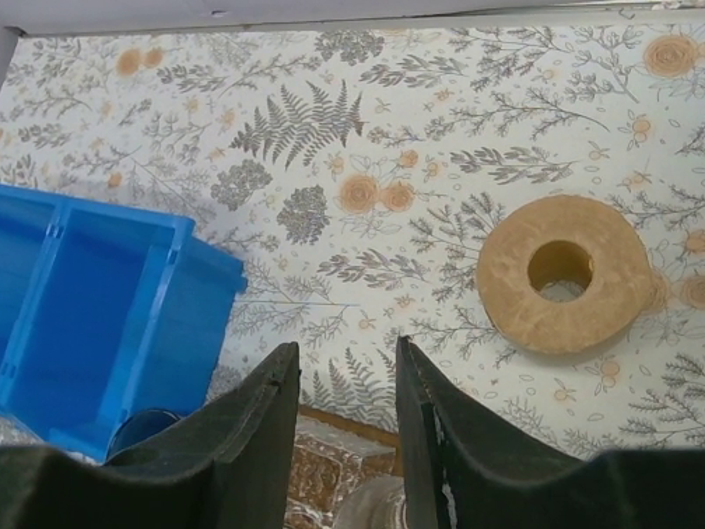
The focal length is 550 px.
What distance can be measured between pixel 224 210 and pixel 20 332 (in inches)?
8.96

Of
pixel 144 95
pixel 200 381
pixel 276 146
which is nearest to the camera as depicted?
pixel 200 381

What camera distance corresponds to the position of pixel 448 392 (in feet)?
0.34

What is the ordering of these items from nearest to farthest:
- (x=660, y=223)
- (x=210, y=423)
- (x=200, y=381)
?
1. (x=210, y=423)
2. (x=660, y=223)
3. (x=200, y=381)

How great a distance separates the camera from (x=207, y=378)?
539 millimetres

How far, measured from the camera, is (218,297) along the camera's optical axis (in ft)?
1.76

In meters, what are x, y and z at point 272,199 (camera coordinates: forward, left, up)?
(0.574, 0.083, 0.067)

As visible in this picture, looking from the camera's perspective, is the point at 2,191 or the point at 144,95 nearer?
the point at 2,191

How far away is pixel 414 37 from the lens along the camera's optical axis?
0.56m

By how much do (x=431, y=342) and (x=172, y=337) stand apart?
0.23 meters

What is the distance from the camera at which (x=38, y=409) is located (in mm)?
520

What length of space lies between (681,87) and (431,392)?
465 millimetres

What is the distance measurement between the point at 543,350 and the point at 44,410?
467 mm

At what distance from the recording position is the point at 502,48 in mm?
521

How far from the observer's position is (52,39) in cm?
78.1

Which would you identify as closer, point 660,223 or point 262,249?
point 660,223

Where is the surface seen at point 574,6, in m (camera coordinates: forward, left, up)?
(0.513, -0.205, 0.239)

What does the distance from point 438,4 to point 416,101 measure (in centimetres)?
10.9

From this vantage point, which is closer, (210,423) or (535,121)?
(210,423)

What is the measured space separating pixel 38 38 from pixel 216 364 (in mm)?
583

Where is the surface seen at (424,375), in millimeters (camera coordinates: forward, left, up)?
(114, -15, -23)

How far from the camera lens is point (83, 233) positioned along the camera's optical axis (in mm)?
536

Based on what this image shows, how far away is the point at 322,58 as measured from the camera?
596 millimetres
